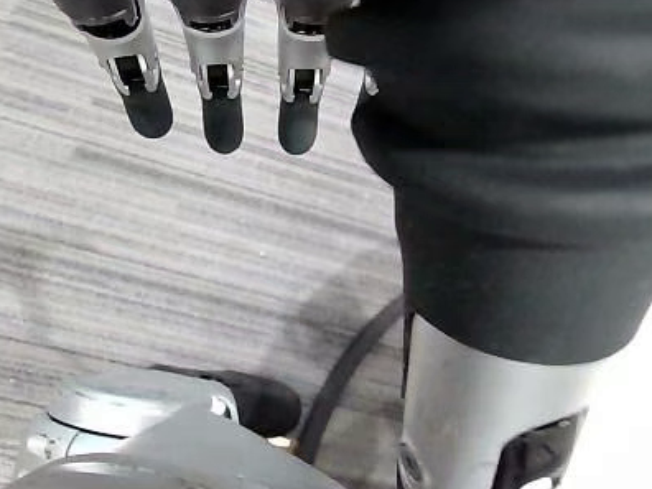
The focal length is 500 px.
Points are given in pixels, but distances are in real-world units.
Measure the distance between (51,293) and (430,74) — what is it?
0.576 metres

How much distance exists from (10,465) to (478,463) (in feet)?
1.892

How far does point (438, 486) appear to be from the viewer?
0.090m

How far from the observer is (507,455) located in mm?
81

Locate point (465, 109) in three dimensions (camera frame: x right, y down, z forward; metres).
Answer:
(0.014, -0.014, 0.055)

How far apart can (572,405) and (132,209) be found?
55.8 cm

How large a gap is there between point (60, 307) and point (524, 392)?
0.563 meters

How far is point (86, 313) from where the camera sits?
0.535m

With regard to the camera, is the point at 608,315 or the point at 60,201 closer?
the point at 608,315

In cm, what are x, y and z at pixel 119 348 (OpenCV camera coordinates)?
(-23.4, 11.7, 53.6)

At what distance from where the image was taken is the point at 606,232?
0.195 ft

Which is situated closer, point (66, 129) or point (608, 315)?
point (608, 315)

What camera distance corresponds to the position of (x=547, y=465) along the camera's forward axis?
3.21 inches

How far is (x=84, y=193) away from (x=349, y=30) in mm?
566

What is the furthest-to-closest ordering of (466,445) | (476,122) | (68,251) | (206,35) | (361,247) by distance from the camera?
(361,247) → (68,251) → (206,35) → (466,445) → (476,122)

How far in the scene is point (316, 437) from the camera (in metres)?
0.568

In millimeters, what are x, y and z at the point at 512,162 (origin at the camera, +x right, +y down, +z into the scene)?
(20, -9, 57)

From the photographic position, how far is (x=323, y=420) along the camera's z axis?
574 millimetres

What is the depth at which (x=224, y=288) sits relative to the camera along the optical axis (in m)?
0.577

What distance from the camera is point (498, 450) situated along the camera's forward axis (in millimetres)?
80

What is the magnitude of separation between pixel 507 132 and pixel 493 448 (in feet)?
0.167

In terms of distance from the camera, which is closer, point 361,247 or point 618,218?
point 618,218

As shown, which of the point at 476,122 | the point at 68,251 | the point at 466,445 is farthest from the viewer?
the point at 68,251
